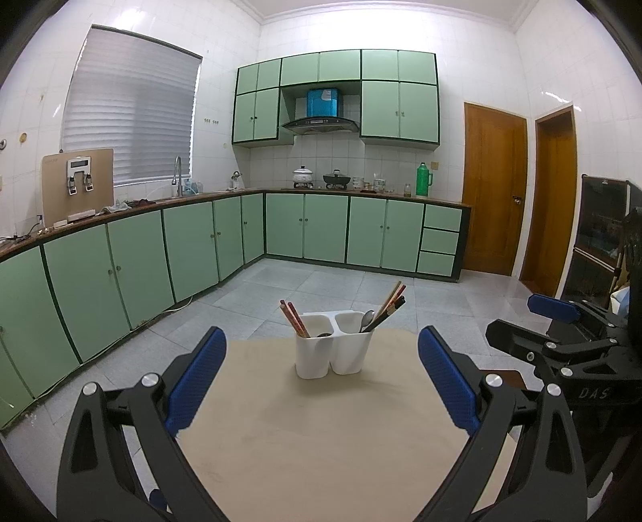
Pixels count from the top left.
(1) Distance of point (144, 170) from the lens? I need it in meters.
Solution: 1.576 meters
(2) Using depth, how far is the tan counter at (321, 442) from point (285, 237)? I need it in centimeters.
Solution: 245.5 centimeters
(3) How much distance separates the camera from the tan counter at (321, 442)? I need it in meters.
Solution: 0.324 meters
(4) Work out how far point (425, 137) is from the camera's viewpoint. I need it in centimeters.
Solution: 200.0 centimeters
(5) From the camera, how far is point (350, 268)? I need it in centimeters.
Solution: 255.5 centimeters
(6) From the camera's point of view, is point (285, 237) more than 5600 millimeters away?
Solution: no
